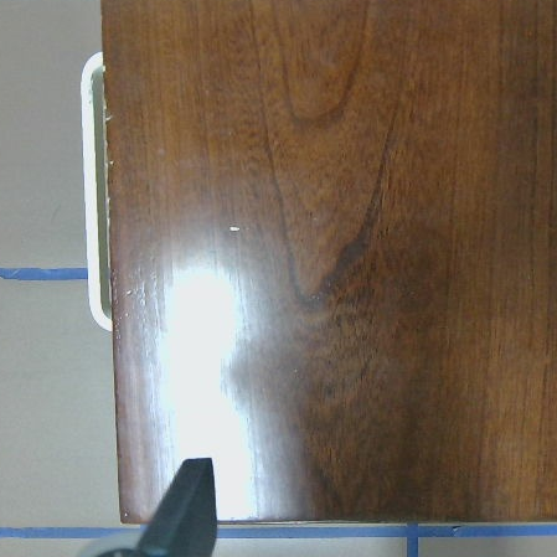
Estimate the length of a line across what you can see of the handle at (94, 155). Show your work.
True size: about 17.0 cm
Opposite edges: (91, 57), (100, 325)
Apparent size = sqrt((100 - 91)^2 + (325 - 57)^2) = 268 px
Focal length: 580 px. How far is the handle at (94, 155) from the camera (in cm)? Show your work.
Distance from the camera = focal length * true size / apparent size = 580 * 17.0 / 268 = 36.8 cm
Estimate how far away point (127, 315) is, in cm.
29.1
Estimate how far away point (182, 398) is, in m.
0.29
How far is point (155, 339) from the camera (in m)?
0.29
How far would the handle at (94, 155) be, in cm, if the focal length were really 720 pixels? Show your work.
Distance from the camera = focal length * true size / apparent size = 720 * 17.0 / 268 = 45.7 cm
